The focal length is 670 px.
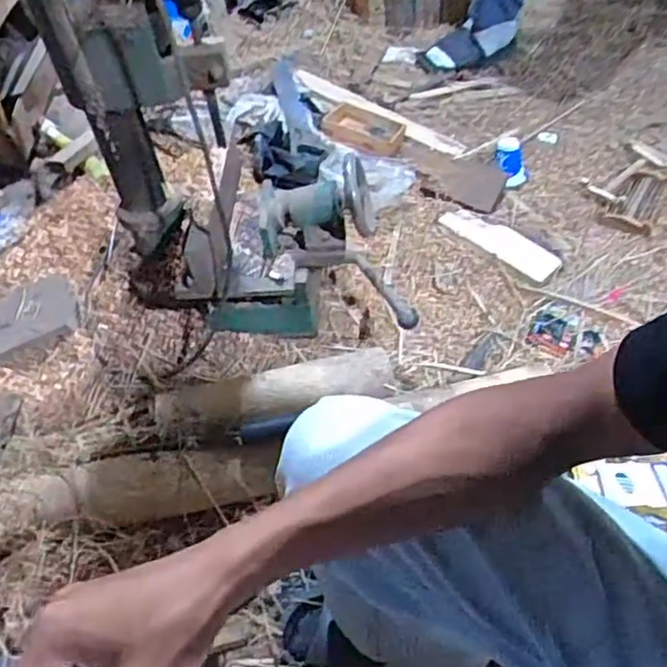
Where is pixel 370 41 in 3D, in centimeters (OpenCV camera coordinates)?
(9.6, -75.8, 174.7)

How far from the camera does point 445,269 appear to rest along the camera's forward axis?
118.9 centimetres

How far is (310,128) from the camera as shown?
134.9cm

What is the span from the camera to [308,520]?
353mm

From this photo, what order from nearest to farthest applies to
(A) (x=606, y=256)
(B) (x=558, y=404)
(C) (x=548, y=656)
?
(B) (x=558, y=404) → (C) (x=548, y=656) → (A) (x=606, y=256)

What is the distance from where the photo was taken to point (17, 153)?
134.5cm

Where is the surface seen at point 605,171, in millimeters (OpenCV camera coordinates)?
(555, -330, 1373)

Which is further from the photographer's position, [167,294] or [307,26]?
[307,26]

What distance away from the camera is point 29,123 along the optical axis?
136.8 cm

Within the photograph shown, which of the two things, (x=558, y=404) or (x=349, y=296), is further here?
(x=349, y=296)

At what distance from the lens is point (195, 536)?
836mm

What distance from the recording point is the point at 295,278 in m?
0.932

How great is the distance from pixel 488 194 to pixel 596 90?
0.587 metres

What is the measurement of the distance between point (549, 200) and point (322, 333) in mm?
592

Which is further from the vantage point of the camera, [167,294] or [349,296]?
[349,296]

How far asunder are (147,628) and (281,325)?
0.712 m

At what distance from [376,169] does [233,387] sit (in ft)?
1.892

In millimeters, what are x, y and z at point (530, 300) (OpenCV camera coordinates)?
(335, -56, 1142)

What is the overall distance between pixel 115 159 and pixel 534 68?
1305 millimetres

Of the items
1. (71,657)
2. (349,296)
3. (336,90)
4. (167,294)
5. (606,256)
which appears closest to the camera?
(71,657)

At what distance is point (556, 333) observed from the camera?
109.4 cm

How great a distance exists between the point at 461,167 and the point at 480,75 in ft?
1.555

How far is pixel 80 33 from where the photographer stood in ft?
2.359
